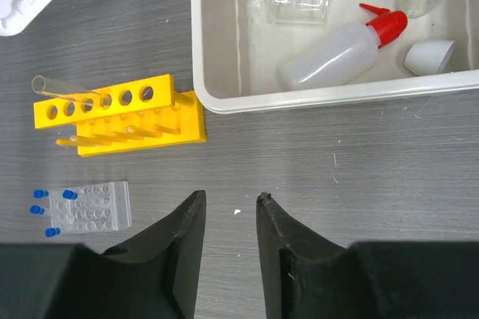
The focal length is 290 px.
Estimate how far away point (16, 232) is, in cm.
55.0
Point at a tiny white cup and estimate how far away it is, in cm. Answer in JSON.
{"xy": [429, 56], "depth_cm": 31.5}
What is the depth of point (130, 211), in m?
0.474
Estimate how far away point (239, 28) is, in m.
0.383
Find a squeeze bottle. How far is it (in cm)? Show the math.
Location: (342, 56)
Endpoints: (333, 33), (363, 71)
Apparent size = √((363 - 333)² + (71 - 33)²) = 48 px
True size ≈ 5.7 cm
Distance from the camera = focal length · true size / apparent size = 290 · 5.7 / 48 = 34.4 cm
